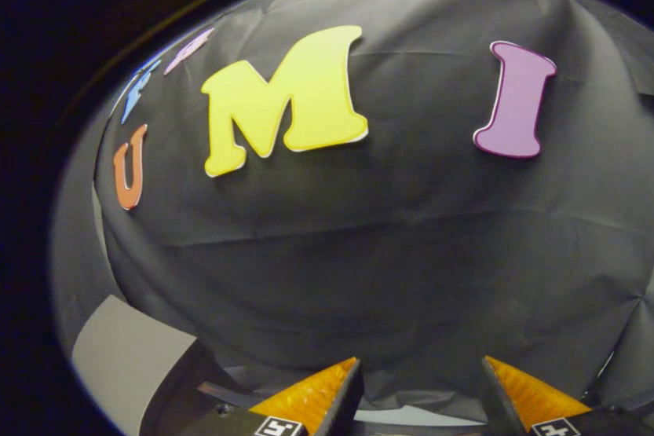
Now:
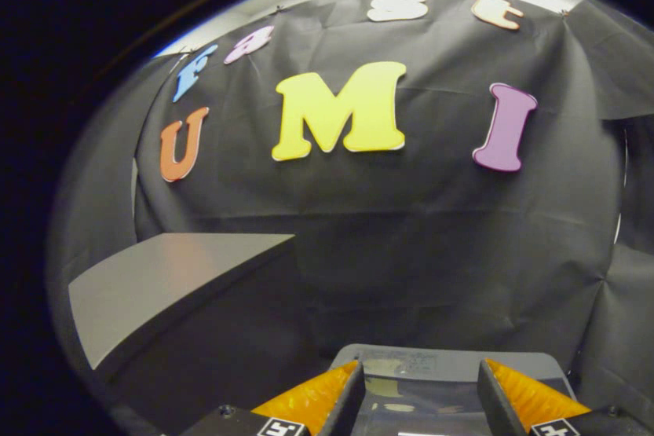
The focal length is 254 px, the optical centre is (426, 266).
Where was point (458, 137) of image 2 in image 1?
[449, 114]
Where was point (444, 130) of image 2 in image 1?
[432, 100]
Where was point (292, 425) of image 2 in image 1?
on the gripper
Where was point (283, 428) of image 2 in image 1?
on the gripper
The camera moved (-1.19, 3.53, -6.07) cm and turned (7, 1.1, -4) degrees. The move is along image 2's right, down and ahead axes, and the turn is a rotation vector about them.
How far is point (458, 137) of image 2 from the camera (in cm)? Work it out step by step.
Same point in image 1: (449, 114)
Lens distortion: too large to triangulate
Depth ~ 43.1 cm
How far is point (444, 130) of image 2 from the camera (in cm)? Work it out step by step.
Same point in image 1: (432, 100)
Lens distortion: too large to triangulate
Depth ~ 42.4 cm
